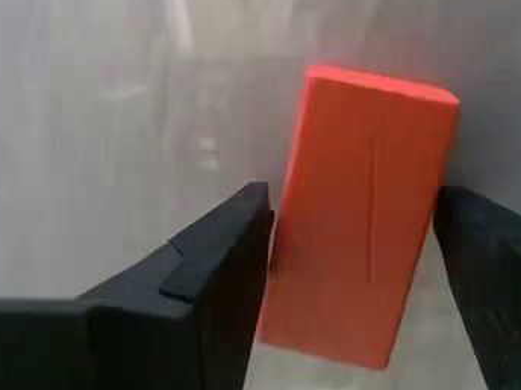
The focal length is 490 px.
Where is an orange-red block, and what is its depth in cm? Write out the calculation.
Position in the image: (377, 121)
Edge pixels: (282, 202), (424, 231)
Size in the image = sqrt((424 - 282)^2 + (231 - 202)^2) = 145 px
Real size: about 2.7 cm
Depth = focal length * real size / size in the image = 490 * 2.7 / 145 = 9.1 cm
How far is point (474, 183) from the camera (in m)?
0.108
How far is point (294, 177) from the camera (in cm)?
9.2
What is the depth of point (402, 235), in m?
0.092
